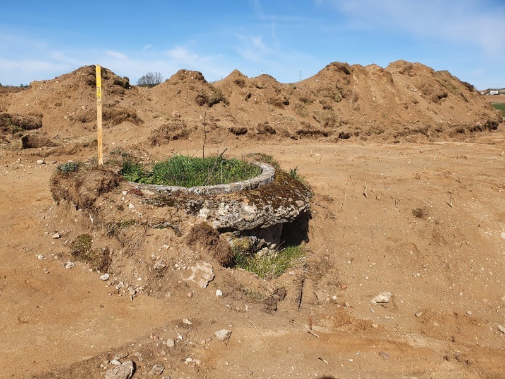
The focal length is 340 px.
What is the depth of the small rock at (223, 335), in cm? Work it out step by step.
Edge pixels: (214, 334), (231, 334)
True size ≈ 16.5 cm
Size in the image = 231 - 214 = 17 px
Distance = focal length · true size / size in the image = 340 · 16.5 / 17 = 330.0 cm
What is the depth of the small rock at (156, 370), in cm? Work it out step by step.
Edge pixels: (149, 370), (163, 370)
True size ≈ 12.2 cm
Size in the image = 163 - 149 = 14 px
Distance = focal length · true size / size in the image = 340 · 12.2 / 14 = 296.3 cm
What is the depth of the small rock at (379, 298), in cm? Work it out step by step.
Edge pixels: (371, 299), (391, 298)
True size ≈ 27.6 cm
Size in the image = √((391 - 371)² + (299 - 298)²) = 20 px
Distance = focal length · true size / size in the image = 340 · 27.6 / 20 = 469.2 cm
